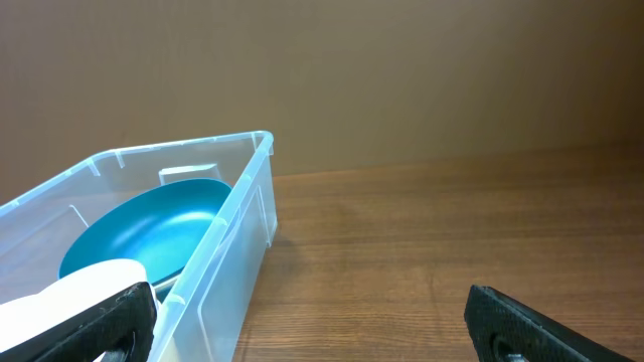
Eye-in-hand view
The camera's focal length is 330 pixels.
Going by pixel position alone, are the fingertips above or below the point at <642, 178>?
Below.
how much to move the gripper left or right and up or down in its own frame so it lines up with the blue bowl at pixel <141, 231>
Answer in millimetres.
240 millimetres left / 173 millimetres down.
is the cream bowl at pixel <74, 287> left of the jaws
Yes.
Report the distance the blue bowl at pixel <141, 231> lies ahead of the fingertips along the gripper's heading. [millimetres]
Approx. 293 millimetres.
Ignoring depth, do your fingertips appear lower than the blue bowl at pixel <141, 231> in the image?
Yes.
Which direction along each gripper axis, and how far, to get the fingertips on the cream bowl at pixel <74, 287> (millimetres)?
162 millimetres left / 82 millimetres down / 92 millimetres forward.
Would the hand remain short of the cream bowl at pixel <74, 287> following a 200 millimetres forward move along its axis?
No.
